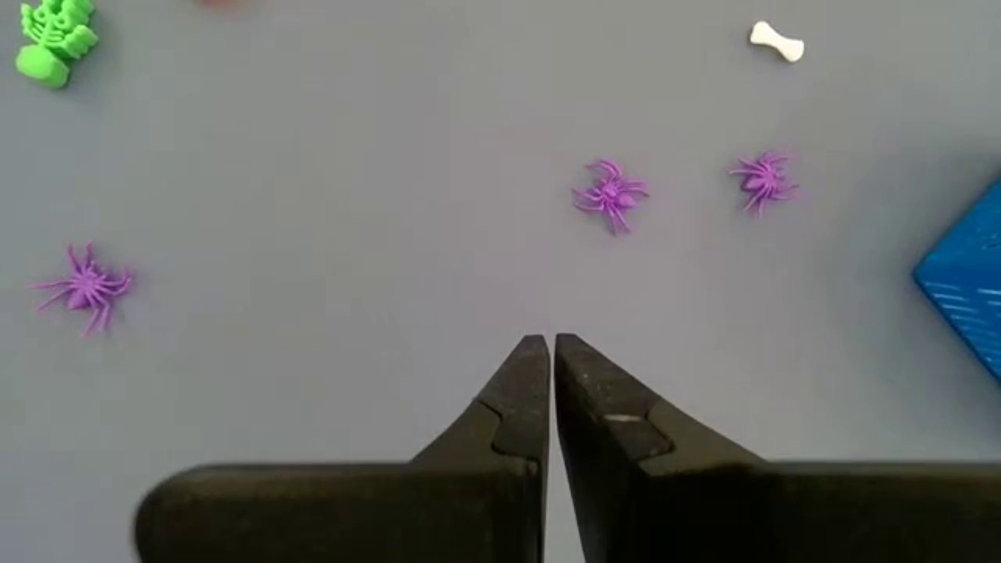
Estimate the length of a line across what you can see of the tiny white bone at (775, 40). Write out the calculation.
Physical span ≈ 2.7 cm
Edge pixels: (751, 29), (803, 54)
Apparent span = sqrt((803 - 751)^2 + (54 - 29)^2) = 58 px
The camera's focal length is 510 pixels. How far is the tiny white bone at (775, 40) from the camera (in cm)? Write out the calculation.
Distance from the camera = focal length * physical span / apparent span = 510 * 2.7 / 58 = 23.7 cm
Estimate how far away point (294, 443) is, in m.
0.195
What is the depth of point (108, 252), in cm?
18.6
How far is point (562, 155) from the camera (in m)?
0.215
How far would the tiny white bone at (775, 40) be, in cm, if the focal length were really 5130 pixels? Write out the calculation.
Distance from the camera = focal length * physical span / apparent span = 5130 * 2.7 / 58 = 238.8 cm
